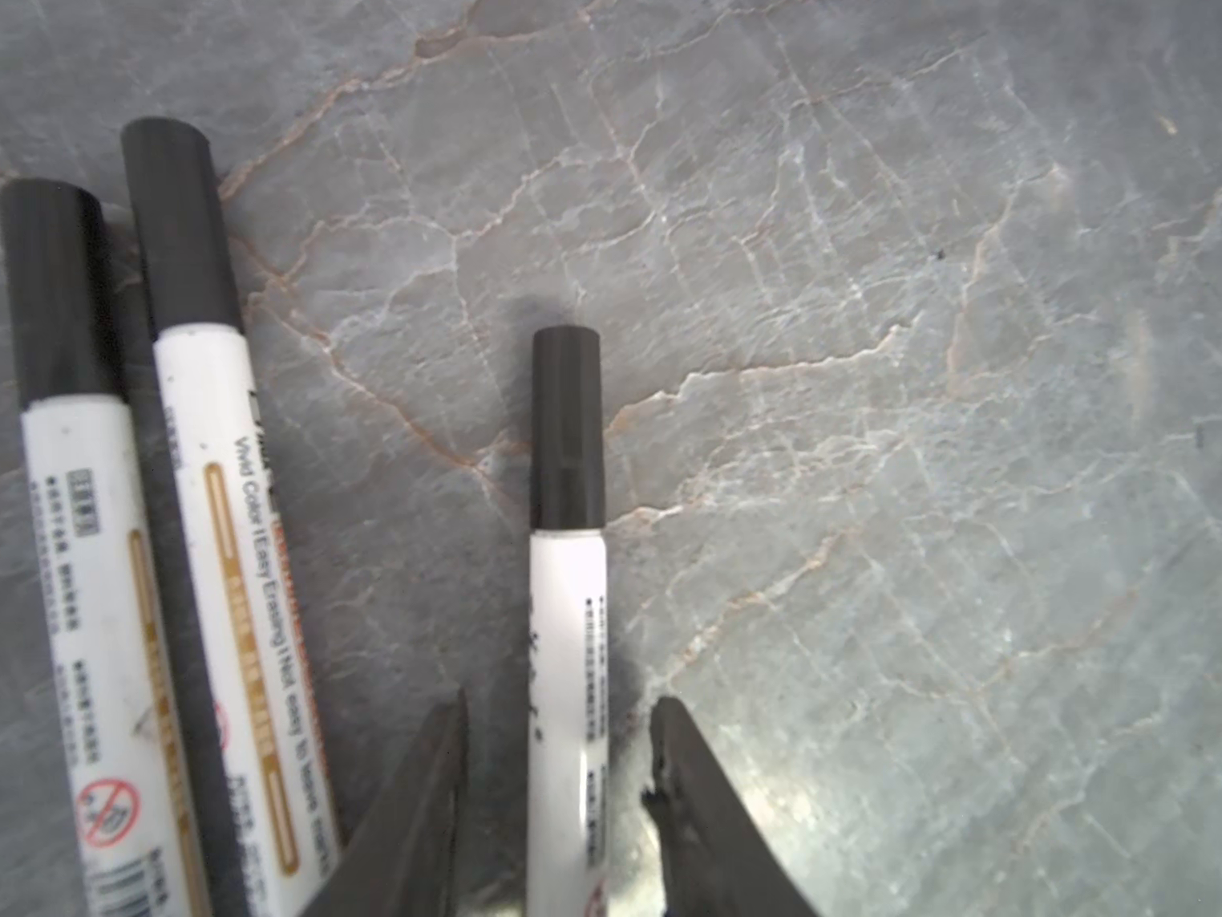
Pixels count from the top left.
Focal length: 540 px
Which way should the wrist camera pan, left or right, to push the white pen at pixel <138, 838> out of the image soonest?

Right

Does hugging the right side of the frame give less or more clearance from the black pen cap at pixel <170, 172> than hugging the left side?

More

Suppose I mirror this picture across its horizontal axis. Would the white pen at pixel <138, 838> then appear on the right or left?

Left

